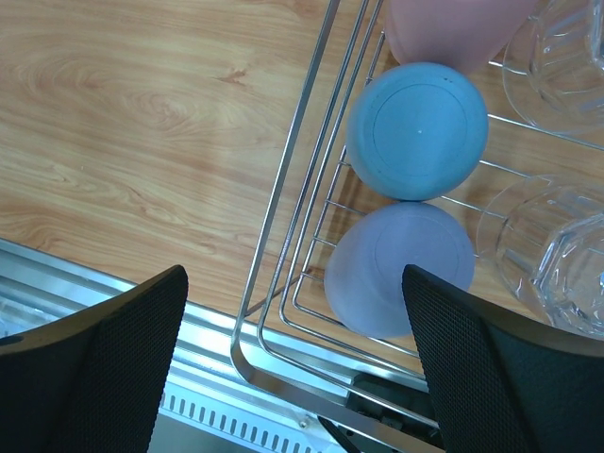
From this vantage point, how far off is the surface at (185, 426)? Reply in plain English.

The z-distance from the camera to the surface at (185, 426) is 370 mm.

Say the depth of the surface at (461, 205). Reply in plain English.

The camera is separated from the surface at (461, 205) by 272 mm.

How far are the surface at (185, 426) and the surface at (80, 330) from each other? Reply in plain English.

A string stretched from the surface at (185, 426) to the surface at (80, 330) would measure 348 mm.

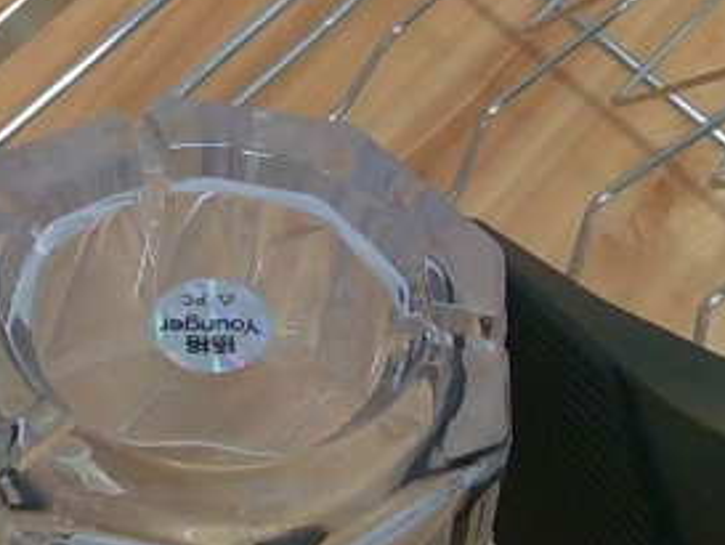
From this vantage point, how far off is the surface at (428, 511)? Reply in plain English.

The z-distance from the camera to the surface at (428, 511) is 98 mm.

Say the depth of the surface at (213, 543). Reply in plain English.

The camera is separated from the surface at (213, 543) by 90 mm.

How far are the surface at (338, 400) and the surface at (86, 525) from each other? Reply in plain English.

A string stretched from the surface at (338, 400) to the surface at (86, 525) would measure 27 mm.

